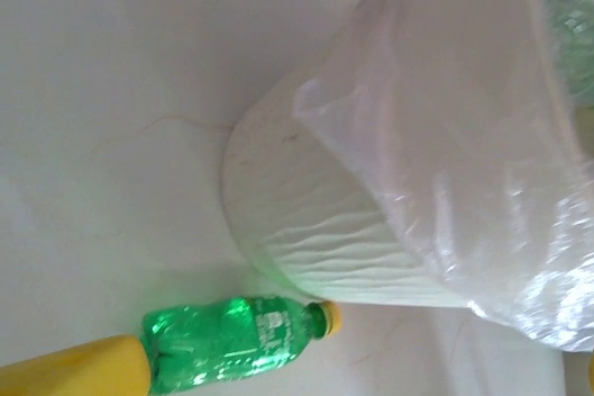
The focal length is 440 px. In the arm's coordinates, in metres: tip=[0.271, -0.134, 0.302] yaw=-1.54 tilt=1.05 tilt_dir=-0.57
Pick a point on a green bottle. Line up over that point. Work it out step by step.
Green bottle: pixel (236, 339)
Spot straight below the gripper: (67, 355)
Offset right in the picture: about 0.089 m
Offset up in the picture: about 0.010 m
Picture right, in the arm's axes = (cos(yaw), sin(yaw)) = (cos(-1.54), sin(-1.54)) = (0.031, -1.000)
Picture up, in the arm's axes = (-sin(yaw), cos(yaw)) = (1.000, 0.031)
Move = offset right * picture right + offset up * picture up = 0.089 * (0.031, -1.000) + 0.010 * (1.000, 0.031) = (0.013, -0.089) m
Goal = tip + move = (0.271, -0.134) + (0.013, -0.089) = (0.284, -0.223) m
Distance to move = sqrt(0.013^2 + (-0.089)^2) = 0.090 m
Already lined up (within 0.02 m)? 0.090 >= 0.02, so no
